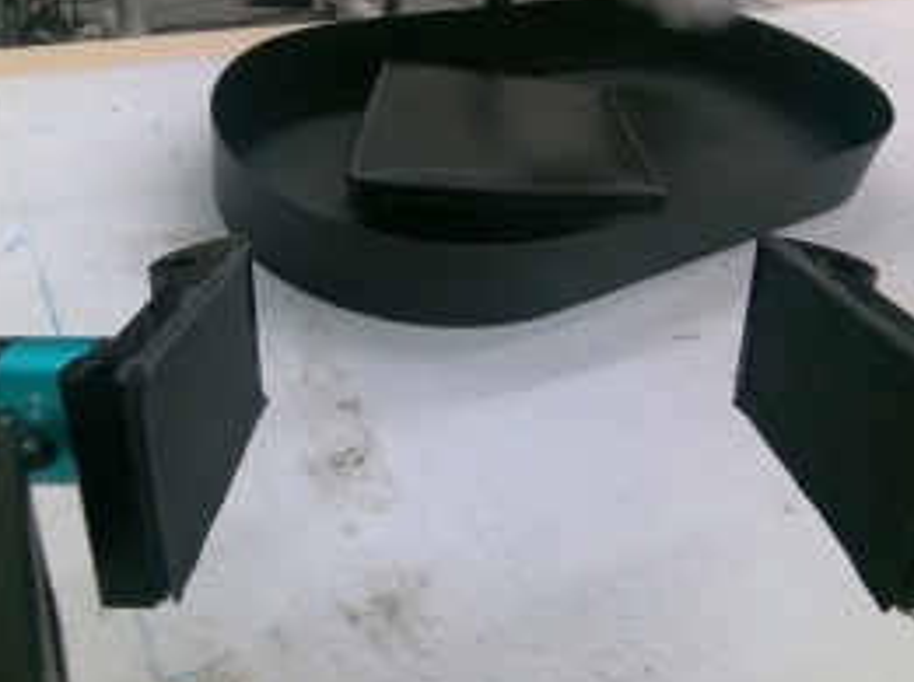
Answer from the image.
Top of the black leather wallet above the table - 36 mm.
